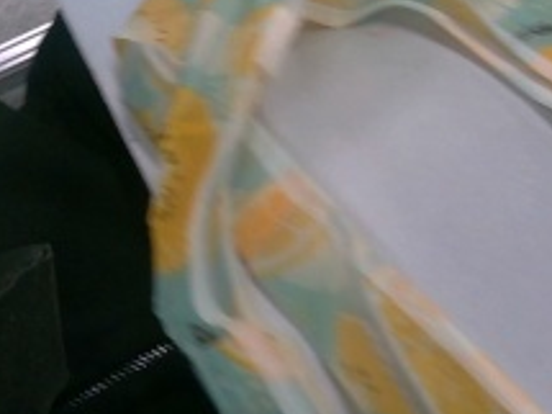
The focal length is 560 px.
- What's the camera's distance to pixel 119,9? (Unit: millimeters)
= 227
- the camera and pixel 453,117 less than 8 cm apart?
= No.
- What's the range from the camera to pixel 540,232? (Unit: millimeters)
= 151
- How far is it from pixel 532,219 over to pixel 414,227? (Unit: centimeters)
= 3.2
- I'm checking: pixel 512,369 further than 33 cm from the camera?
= No.
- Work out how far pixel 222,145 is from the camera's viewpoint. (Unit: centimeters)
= 14.9
